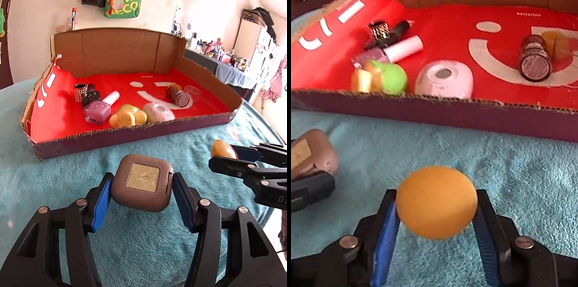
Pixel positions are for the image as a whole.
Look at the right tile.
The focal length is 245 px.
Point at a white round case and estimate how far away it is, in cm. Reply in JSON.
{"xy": [443, 80], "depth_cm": 18.5}
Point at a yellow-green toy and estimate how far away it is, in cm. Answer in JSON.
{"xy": [380, 79], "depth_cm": 18.5}
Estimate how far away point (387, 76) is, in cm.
18.7
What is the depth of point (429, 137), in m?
0.187
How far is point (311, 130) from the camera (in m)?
0.161
